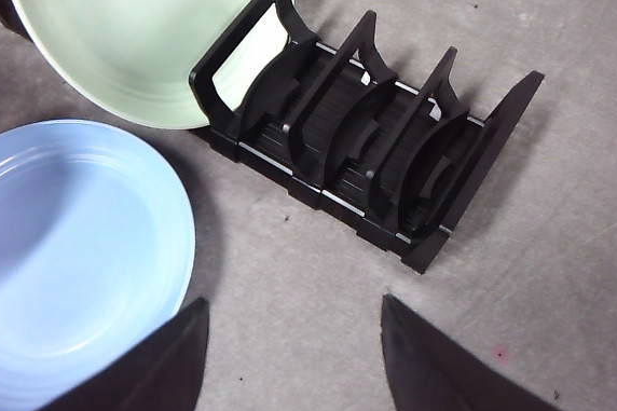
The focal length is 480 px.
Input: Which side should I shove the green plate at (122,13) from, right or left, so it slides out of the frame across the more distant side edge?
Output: left
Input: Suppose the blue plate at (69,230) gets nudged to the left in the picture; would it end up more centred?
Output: no
